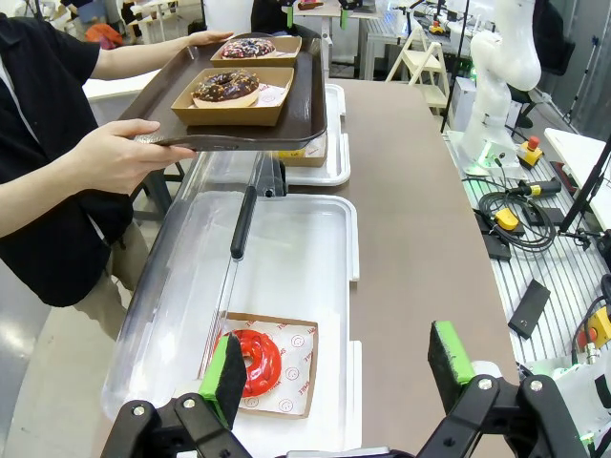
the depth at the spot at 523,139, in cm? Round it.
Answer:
about 239 centimetres
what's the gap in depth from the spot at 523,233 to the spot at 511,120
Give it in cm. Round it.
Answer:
about 125 centimetres
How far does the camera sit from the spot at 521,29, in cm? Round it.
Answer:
about 60 centimetres
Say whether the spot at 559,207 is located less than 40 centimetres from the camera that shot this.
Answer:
no
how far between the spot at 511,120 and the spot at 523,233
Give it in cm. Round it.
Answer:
about 172 centimetres
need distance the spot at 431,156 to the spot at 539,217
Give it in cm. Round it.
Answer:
about 39 centimetres
